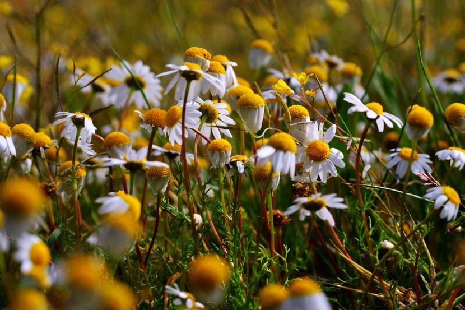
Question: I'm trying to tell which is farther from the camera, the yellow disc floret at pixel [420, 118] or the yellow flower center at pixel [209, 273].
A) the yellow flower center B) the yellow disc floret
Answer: B

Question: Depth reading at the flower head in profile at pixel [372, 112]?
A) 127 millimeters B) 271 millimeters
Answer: B

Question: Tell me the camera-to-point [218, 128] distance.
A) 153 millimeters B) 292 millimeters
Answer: B

